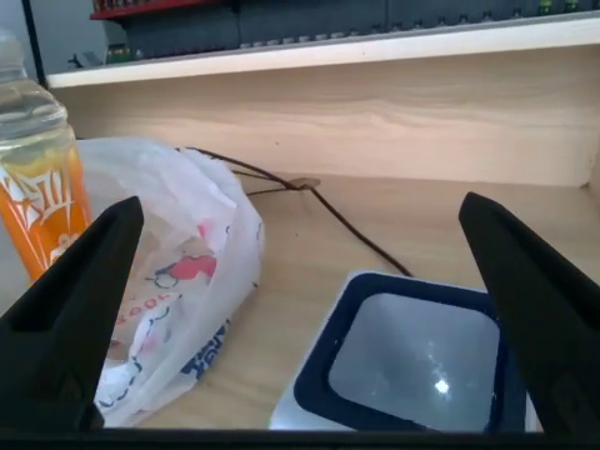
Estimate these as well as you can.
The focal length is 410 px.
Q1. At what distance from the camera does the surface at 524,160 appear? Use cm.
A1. Roughly 47.8 cm from the viewpoint.

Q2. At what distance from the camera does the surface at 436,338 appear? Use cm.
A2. Roughly 18.7 cm from the viewpoint.

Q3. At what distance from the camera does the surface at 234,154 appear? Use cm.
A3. Roughly 62.9 cm from the viewpoint.

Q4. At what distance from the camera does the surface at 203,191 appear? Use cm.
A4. Roughly 38.5 cm from the viewpoint.

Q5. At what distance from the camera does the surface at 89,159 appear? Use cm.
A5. Roughly 36.6 cm from the viewpoint.

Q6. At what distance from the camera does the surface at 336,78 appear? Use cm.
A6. Roughly 51.9 cm from the viewpoint.

